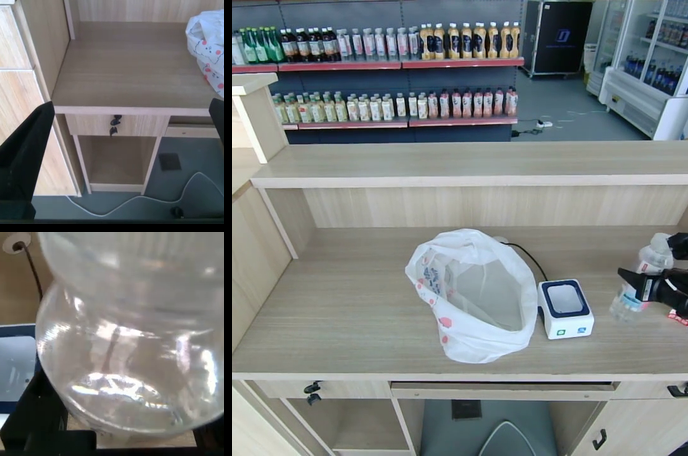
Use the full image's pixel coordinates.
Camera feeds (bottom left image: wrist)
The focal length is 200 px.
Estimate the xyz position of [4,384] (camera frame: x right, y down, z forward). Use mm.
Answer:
(-109, 41, 200)

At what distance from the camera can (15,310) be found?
32.2 centimetres

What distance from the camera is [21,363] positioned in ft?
0.674

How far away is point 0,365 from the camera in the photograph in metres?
0.208

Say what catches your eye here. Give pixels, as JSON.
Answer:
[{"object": "bottle", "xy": [148, 356]}]

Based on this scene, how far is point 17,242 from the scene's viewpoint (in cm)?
39.3

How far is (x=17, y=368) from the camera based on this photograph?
0.670 ft

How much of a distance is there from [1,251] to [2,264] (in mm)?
38

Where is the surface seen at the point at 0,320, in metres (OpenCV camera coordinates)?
(-0.179, -0.037, 0.317)

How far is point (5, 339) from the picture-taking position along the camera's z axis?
0.715ft

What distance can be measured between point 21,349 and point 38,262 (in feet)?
0.704

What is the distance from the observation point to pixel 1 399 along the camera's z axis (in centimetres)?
19.3

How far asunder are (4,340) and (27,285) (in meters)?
0.159

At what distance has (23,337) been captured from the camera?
0.708ft
